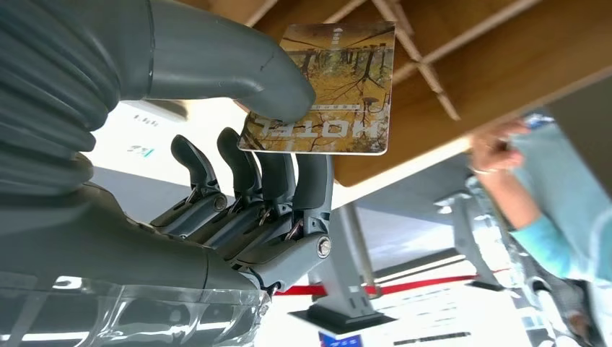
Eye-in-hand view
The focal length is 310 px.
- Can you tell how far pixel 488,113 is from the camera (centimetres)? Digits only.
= 19.0
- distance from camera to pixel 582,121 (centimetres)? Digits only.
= 24.1
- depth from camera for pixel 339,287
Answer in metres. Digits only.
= 1.410
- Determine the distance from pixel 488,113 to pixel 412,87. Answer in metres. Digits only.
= 0.060
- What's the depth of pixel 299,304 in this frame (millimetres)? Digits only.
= 1459
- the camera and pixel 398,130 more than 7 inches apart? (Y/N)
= Y
